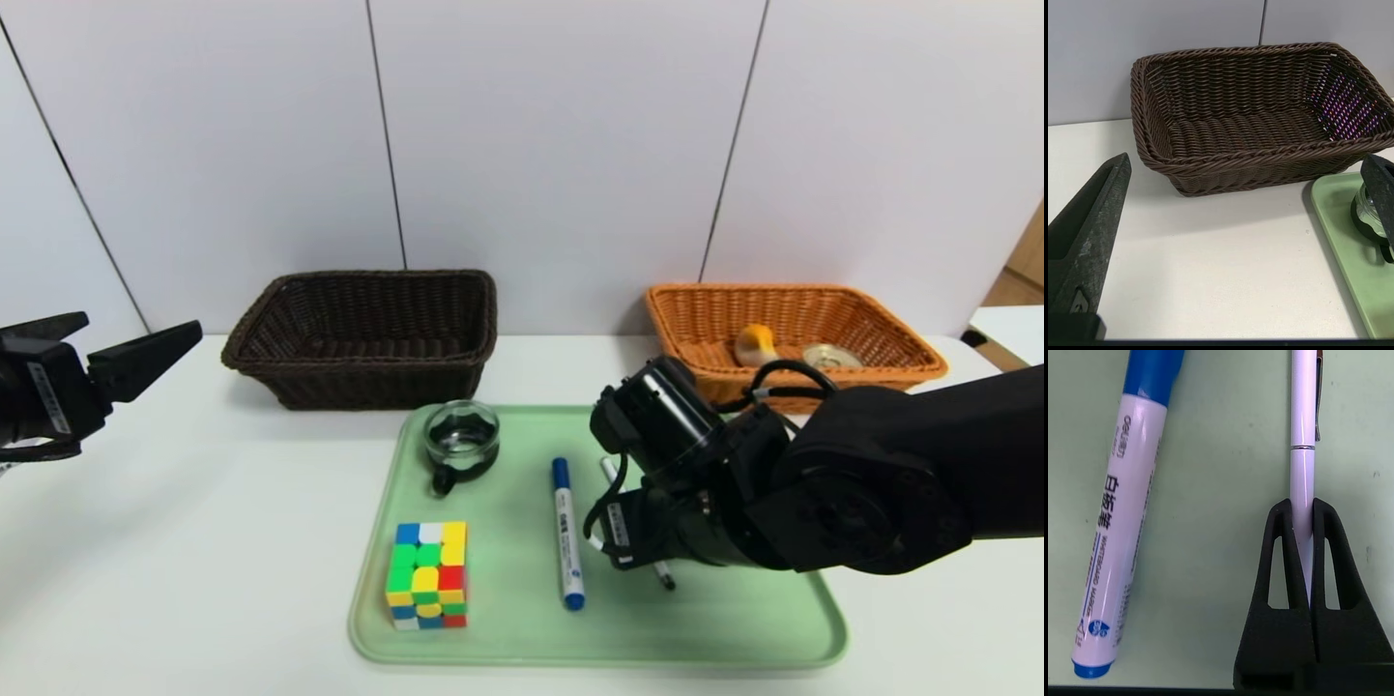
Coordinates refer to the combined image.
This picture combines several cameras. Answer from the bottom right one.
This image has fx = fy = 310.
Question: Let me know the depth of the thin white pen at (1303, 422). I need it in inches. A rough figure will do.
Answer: About 4 in from the camera.

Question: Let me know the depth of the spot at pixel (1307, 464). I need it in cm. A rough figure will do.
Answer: It's about 11 cm away.

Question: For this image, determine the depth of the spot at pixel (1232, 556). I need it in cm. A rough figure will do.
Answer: Close to 12 cm.

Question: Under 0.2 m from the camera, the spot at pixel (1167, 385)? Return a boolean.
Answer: true

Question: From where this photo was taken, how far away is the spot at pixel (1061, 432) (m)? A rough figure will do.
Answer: About 0.12 m.

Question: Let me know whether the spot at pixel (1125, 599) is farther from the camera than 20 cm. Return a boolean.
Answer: false

